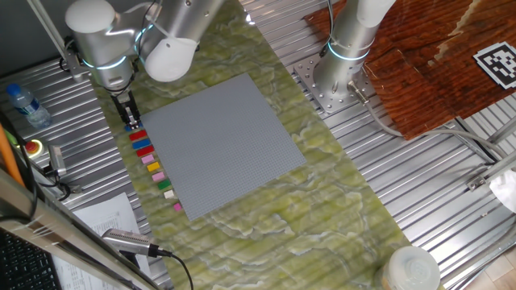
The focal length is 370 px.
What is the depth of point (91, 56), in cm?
81.1
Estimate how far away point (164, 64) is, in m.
0.762
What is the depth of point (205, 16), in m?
0.713
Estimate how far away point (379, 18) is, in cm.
96.2
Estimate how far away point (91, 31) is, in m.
0.748
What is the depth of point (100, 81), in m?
0.895
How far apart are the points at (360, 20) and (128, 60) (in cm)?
58.6
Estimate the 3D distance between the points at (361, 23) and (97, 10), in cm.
63.0
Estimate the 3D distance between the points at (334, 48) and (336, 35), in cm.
4.5
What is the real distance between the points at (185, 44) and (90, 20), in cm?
18.7
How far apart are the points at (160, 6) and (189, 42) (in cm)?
14.6
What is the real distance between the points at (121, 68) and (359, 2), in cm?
58.8
